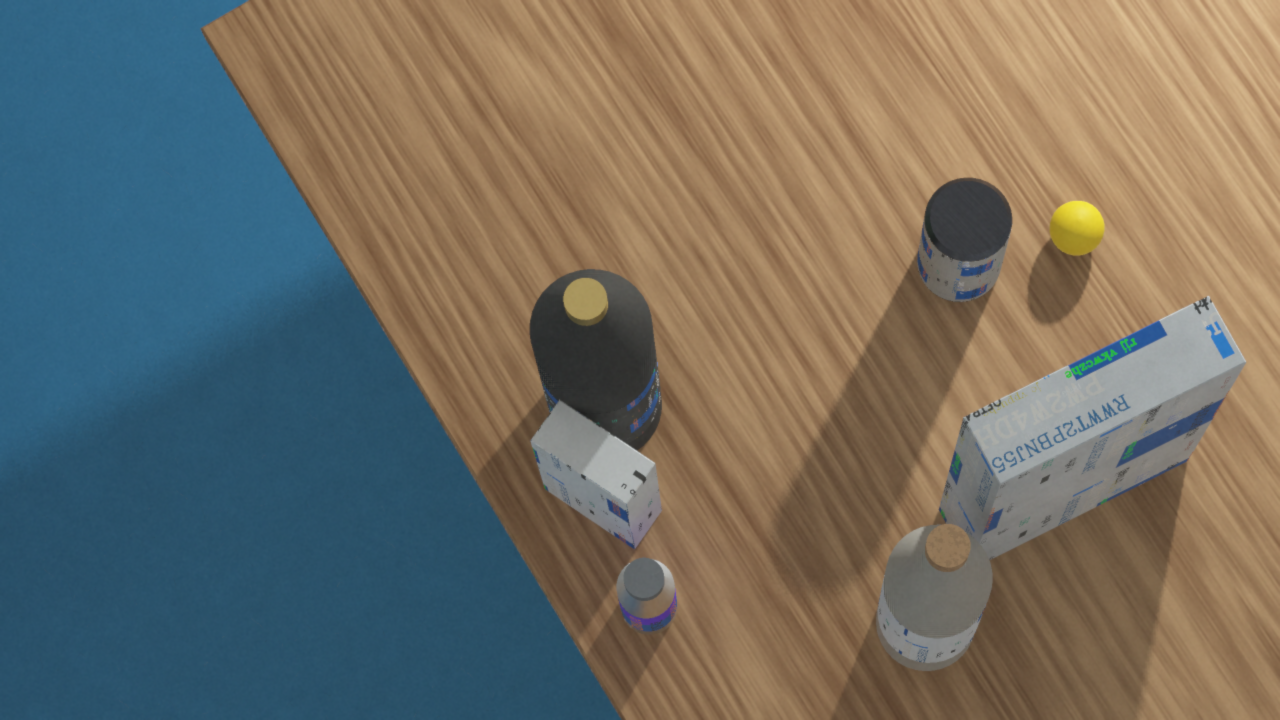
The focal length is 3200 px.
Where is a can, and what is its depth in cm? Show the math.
Position in the image: (964, 239)
Endpoints: (922, 229), (1005, 250)
Size in the image = √((1005 − 922)² + (250 − 229)²) = 86 px
True size ≈ 6.4 cm
Distance from the camera = focal length × true size ÷ size in the image = 3200 × 6.4 ÷ 86 = 238.1 cm
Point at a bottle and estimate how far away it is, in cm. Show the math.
Position in the image: (599, 353)
Endpoints: (538, 369), (655, 354)
Size in the image = √((655 − 538)² + (369 − 354)²) = 118 px
True size ≈ 8.4 cm
Distance from the camera = focal length × true size ÷ size in the image = 3200 × 8.4 ÷ 118 = 227.8 cm
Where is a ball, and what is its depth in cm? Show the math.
Position in the image: (1076, 228)
Endpoints: (1049, 228), (1104, 228)
Size in the image = 1104 − 1049 = 55 px
True size ≈ 4.2 cm
Distance from the camera = focal length × true size ÷ size in the image = 3200 × 4.2 ÷ 55 = 244.4 cm
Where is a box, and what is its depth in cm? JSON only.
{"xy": [1090, 429], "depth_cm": 217.2}
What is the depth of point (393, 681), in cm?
333.0
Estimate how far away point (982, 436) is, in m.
2.174
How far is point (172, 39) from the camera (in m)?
3.517
